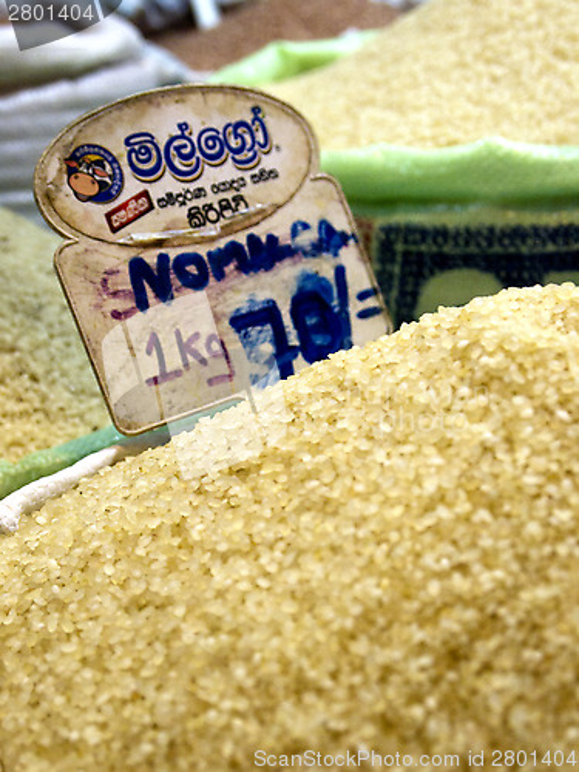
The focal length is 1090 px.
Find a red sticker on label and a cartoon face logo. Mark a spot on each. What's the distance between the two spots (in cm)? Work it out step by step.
Red sticker on label: at (128, 210), depth: about 54.2 cm
Cartoon face logo: at (93, 175), depth: about 53.4 cm
Gap in the image plane: about 2.3 cm
Depth gap = 54.2 - 53.4 = 0.8 cm
Straight-line distance = sqrt(gap in the image plane^2 + depth gap^2) = sqrt(2.3^2 + 0.8^2) = 2.4 cm
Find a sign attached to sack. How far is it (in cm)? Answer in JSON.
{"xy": [203, 249], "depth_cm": 56.0}
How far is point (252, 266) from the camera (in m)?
0.571
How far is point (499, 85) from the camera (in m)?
0.739
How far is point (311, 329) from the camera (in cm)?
58.1
